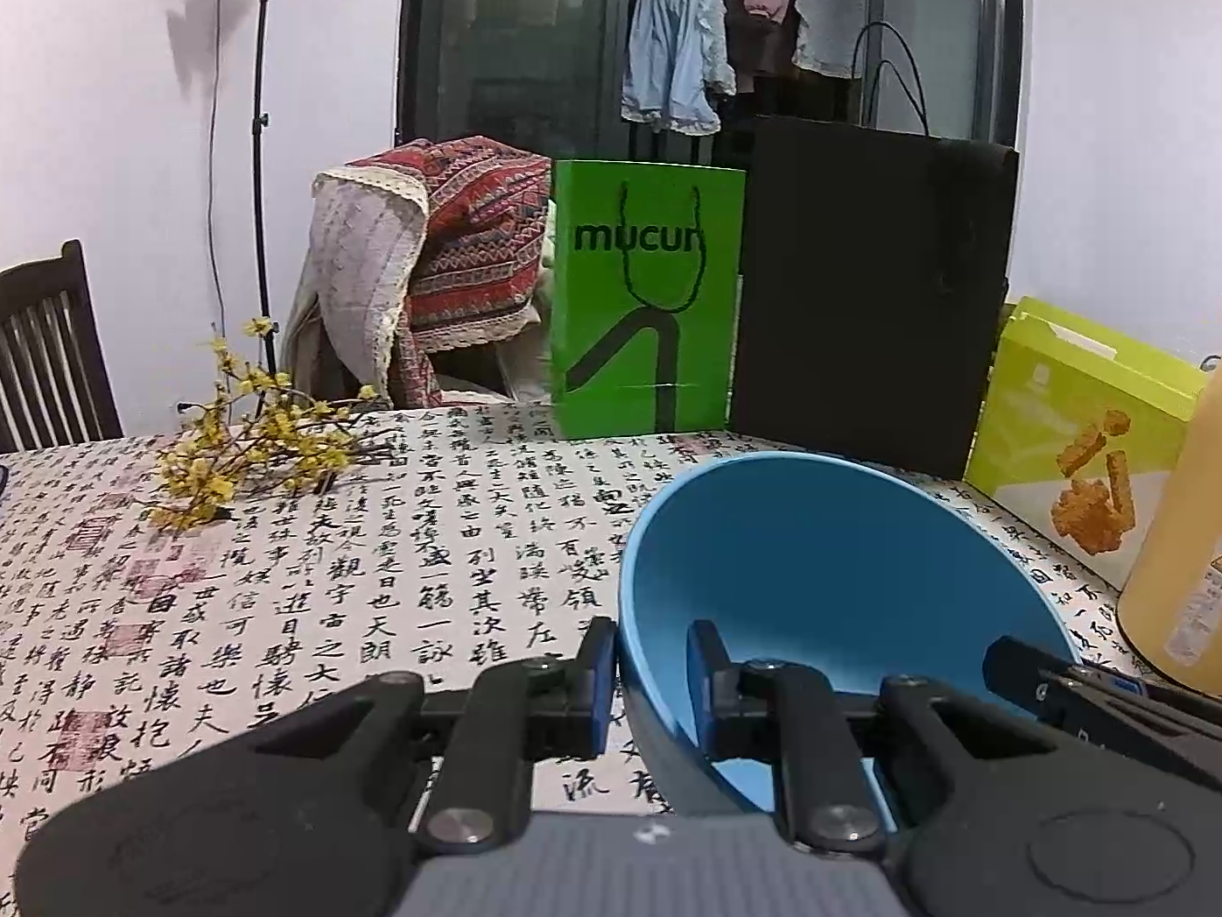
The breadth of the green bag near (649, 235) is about 18.2 centimeters.
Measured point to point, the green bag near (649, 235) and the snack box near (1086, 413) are 43.5 centimeters apart.
